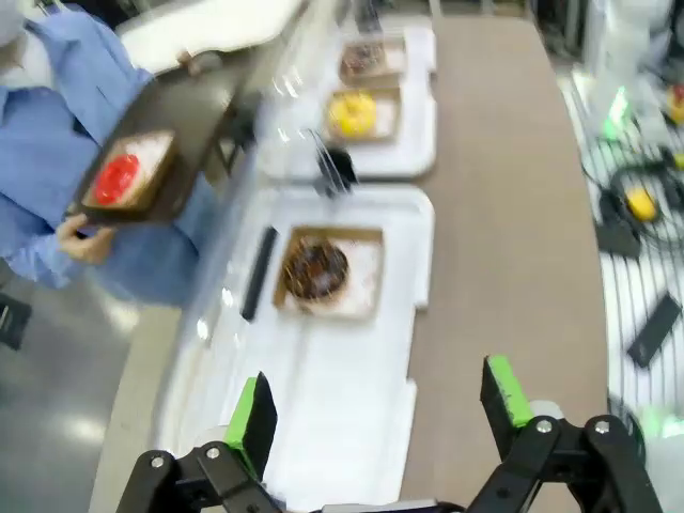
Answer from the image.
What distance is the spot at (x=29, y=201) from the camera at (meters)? The spot at (x=29, y=201) sits about 0.529 m away.
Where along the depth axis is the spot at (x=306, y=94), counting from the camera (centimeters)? Roughly 50.0 cm from the viewpoint.
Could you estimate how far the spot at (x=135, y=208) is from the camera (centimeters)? Roughly 45.9 cm from the viewpoint.
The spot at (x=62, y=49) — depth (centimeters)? 51.5 cm from the camera.
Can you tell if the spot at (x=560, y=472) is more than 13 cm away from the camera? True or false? False.
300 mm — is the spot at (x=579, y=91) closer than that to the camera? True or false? False.
